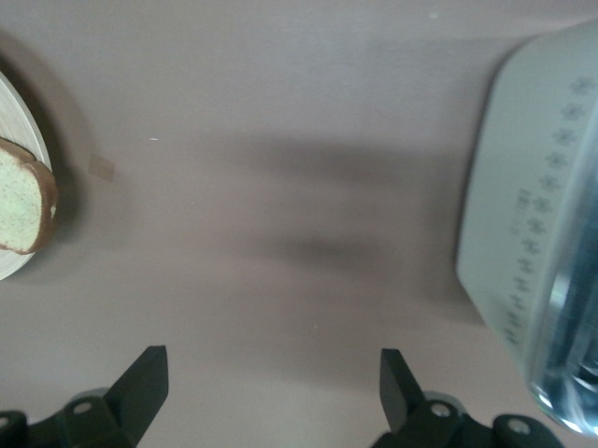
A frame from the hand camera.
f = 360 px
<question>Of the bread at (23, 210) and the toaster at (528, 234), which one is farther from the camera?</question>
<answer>the bread</answer>
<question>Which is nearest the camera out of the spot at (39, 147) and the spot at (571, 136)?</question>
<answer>the spot at (571, 136)</answer>
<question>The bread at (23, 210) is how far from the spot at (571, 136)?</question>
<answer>46.9 centimeters</answer>
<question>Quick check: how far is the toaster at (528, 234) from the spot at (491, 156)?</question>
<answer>10.1 centimeters</answer>
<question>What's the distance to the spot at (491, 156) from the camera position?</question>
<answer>30.3 centimeters</answer>
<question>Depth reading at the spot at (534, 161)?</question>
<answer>22.8 centimeters</answer>
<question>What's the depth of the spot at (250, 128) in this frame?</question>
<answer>36.4 centimeters</answer>
